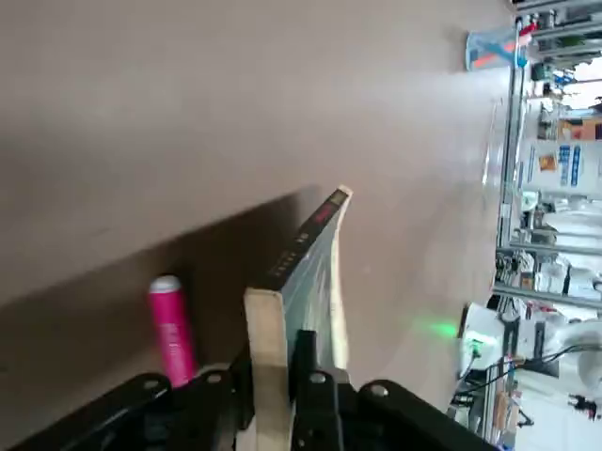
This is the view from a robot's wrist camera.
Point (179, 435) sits 7.8 cm from the camera.
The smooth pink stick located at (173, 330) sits 20.8 cm from the camera.
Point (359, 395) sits 10.9 cm from the camera.
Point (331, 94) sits 34.6 cm from the camera.
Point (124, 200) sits 18.7 cm from the camera.
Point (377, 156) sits 45.0 cm from the camera.
